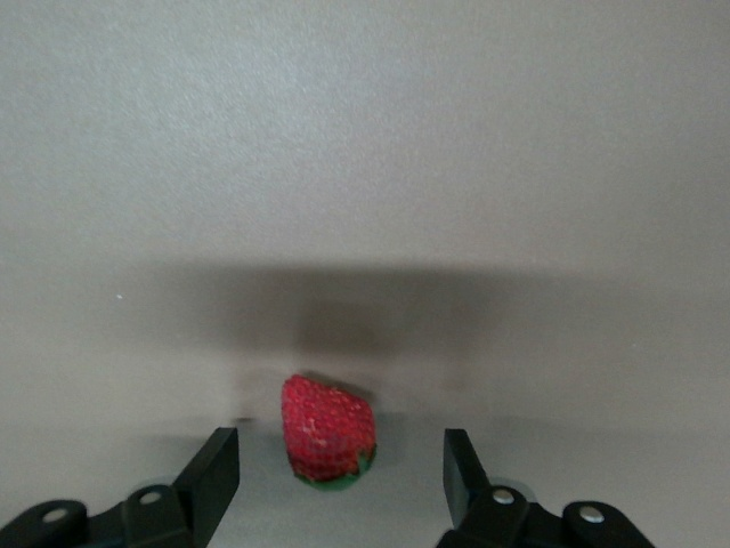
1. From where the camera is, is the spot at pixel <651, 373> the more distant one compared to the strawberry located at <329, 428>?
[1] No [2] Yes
2
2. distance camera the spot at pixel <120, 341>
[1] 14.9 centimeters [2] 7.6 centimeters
1
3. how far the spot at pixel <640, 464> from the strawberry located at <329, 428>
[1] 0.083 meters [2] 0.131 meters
2
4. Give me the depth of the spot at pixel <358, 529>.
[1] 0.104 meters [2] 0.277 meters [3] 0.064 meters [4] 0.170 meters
4
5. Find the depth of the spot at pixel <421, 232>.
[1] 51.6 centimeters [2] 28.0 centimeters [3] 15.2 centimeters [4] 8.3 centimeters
3
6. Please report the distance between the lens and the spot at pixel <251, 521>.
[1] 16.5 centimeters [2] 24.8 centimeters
1
